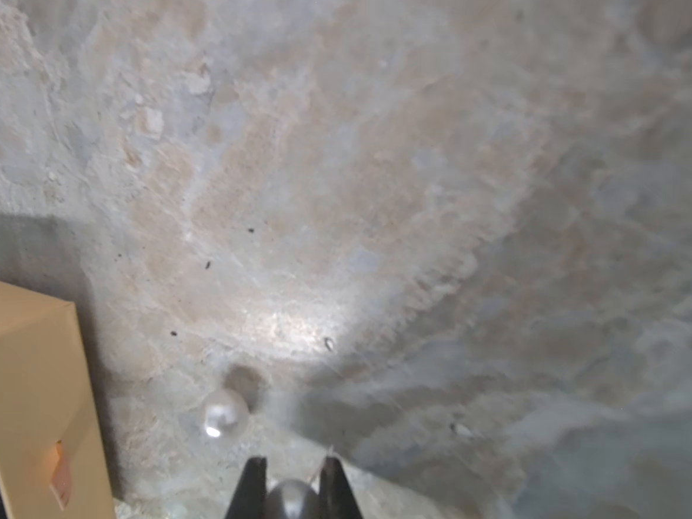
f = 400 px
How far into the scene is point <496, 462>, counting from the camera? Reply in plain English. It's 3.5 inches away.
what is the distance from camera to point <192, 388> minus the distance to point <482, 298>
Reply in plain English. That's about 1.3 inches.
What's the range from the camera to point <467, 472>? Reply in plain English. 3.6 inches, roughly.
